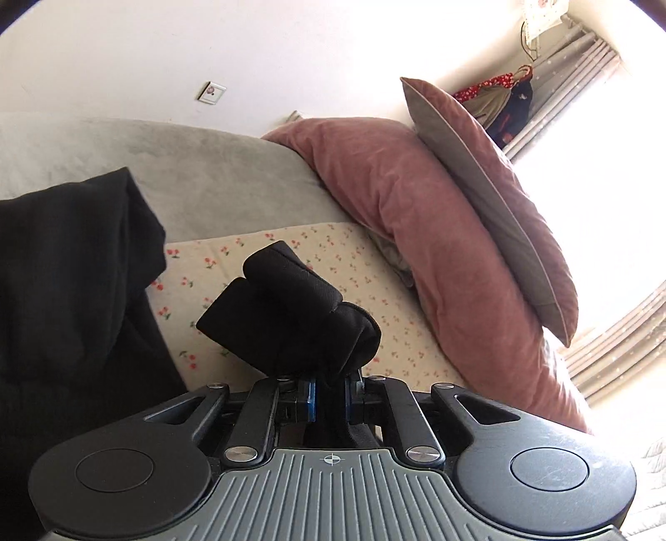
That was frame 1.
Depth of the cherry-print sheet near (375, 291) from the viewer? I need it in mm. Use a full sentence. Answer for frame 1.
The cherry-print sheet near (375, 291) lies at roughly 521 mm from the camera.
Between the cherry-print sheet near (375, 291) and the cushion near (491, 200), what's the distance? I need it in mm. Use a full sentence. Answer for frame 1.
A string stretched from the cherry-print sheet near (375, 291) to the cushion near (491, 200) would measure 320 mm.
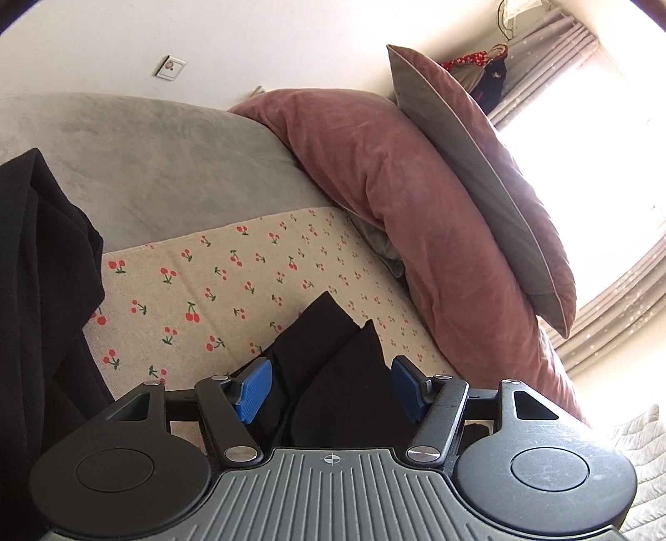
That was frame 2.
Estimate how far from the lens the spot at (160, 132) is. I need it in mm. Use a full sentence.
The camera sees the spot at (160, 132) at a depth of 284 mm.
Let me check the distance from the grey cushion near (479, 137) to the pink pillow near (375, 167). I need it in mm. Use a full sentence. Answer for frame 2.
The grey cushion near (479, 137) and the pink pillow near (375, 167) are 216 mm apart.
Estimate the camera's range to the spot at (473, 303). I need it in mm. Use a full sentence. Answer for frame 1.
The distance between the lens and the spot at (473, 303) is 518 mm.
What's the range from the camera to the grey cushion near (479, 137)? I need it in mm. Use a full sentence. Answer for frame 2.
The range from the camera to the grey cushion near (479, 137) is 479 mm.
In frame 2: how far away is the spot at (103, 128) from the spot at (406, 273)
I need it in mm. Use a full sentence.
The segment joining the spot at (406, 273) and the spot at (103, 128) has a length of 517 mm.
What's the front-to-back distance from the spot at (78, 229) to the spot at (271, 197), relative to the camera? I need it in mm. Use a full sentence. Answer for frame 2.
Relative to the spot at (78, 229), the spot at (271, 197) is further back by 268 mm.
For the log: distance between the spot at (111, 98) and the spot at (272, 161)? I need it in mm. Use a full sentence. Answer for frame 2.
The distance separating the spot at (111, 98) and the spot at (272, 161) is roughly 260 mm.
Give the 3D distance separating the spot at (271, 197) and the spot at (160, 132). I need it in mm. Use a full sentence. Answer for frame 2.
distance from the spot at (271, 197) to the spot at (160, 132) is roughly 168 mm
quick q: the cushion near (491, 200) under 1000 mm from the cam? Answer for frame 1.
yep
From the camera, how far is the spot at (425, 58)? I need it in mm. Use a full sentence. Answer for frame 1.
The spot at (425, 58) sits 1426 mm from the camera.
